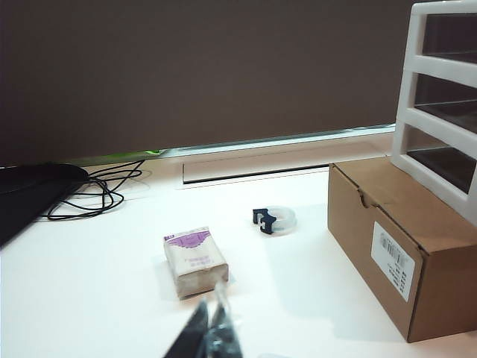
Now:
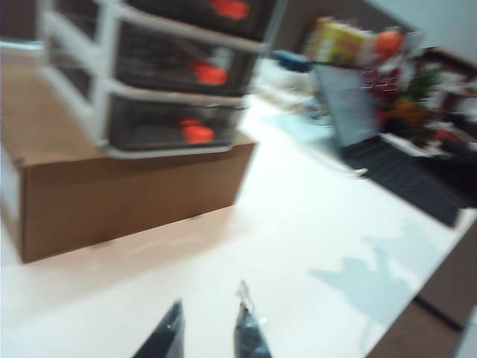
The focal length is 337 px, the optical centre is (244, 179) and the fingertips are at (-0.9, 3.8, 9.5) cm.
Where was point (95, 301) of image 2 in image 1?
out of view
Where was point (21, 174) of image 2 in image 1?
[421, 259]
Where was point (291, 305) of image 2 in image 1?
out of view
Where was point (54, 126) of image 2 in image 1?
[430, 210]
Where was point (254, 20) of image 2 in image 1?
out of view
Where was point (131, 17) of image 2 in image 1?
out of view
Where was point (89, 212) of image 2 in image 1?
[472, 297]
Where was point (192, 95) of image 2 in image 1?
out of view
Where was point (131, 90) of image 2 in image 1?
out of view
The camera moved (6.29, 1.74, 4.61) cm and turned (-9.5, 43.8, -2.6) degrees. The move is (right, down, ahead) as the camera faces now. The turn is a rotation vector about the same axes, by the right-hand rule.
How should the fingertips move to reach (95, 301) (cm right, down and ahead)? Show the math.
In image 1: out of view, so can't triangulate
Depth ≈ 25.6 cm
Right of the camera = (x - centre x) * depth / focal length = (95 - 244) * 25.6 / 337 = -11.3 cm
Down from the camera = (y - centre y) * depth / focal length = (301 - 179) * 25.6 / 337 = 9.3 cm
From the fingertips = (right, down, depth) - fingertips = (-11.3, 9.3, 25.6) - (-0.9, 3.8, 9.5) = (-10.4, 5.5, 16.1) cm
Would closing now pinch that exact spot? no
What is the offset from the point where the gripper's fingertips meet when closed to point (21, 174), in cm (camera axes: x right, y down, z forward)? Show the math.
In image 1: (421, 259)
Lens distortion: small
Without the rotation = (421, 259) rotated by (9.5, -43.8, 2.6) degrees = (143, 197)
Disparity in x = 143 - 21 = 122 px
Pixels from centre = 143 - 244 = -101 px
Depth = (focal length * move right - pixels from centre * move ahead) / disparity = (337 * 6.29 - (-101) * 4.61) / 122 = (2119.73 - (-465.61)) / 122 = 2585.34 / 122 = 21.2 cm
Right of the camera ≈ -13.9 cm
Down from the camera ≈ -0.4 cm
From the fingertips = (right, down, depth) - fingertips = (-13.9, -0.4, 21.2) - (-0.9, 3.8, 9.5) = (-13.0, -4.2, 11.7) cm
Would closing now pinch that exact spot? no
